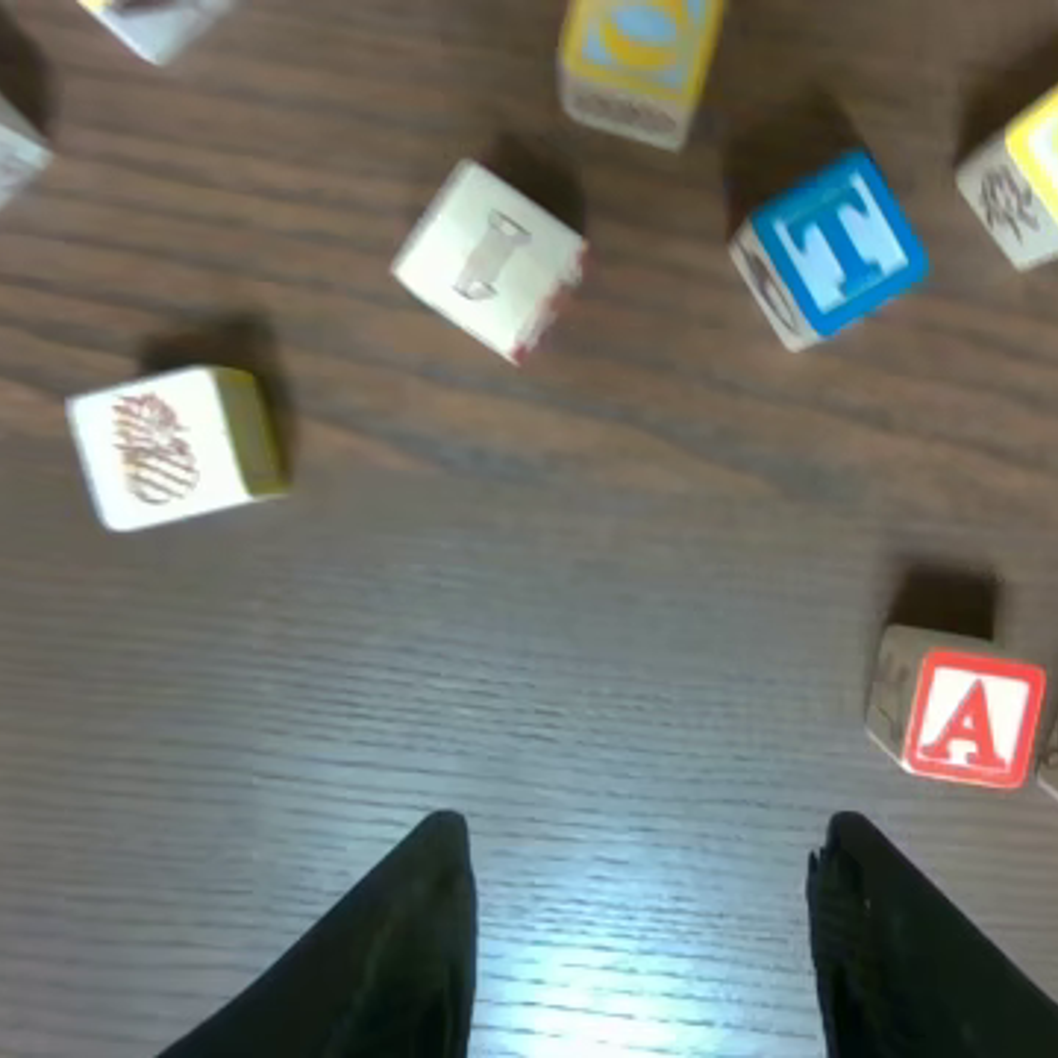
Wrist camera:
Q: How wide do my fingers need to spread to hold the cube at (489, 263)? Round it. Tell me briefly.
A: 0.03 metres or so.
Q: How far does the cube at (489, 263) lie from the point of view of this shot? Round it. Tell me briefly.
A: Estimated at 0.20 metres.
